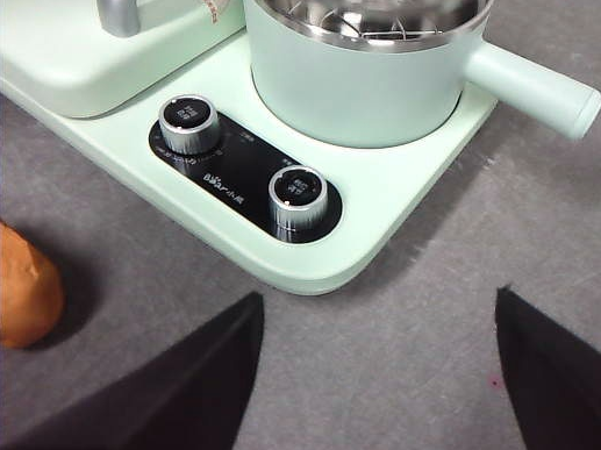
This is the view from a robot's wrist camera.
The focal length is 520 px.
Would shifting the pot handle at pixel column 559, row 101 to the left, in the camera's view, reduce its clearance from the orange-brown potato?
yes
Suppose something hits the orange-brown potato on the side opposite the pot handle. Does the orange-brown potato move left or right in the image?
right
